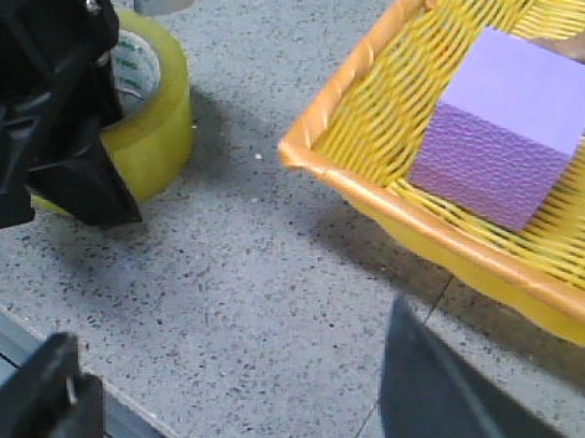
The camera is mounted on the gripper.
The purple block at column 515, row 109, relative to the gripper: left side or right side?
right

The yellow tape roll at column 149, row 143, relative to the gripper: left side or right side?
left

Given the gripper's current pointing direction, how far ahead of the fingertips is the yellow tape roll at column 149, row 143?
24.0 cm

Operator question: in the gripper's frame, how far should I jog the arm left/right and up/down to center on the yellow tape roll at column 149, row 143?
left: 4.1 cm, down: 3.6 cm

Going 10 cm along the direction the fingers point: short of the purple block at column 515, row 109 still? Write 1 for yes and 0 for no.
1

